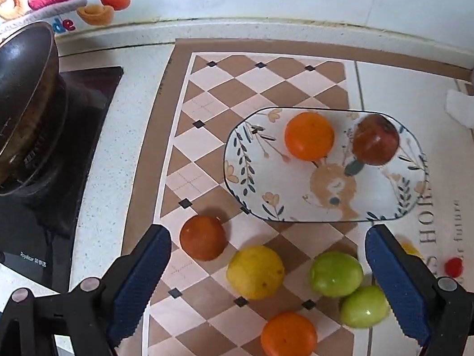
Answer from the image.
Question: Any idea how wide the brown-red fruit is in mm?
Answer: Around 53 mm across.

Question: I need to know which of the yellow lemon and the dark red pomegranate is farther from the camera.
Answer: The dark red pomegranate is farther.

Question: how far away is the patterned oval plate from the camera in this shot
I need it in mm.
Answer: Approximately 339 mm.

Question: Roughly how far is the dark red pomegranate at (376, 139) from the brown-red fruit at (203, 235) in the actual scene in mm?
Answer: My estimate is 235 mm.

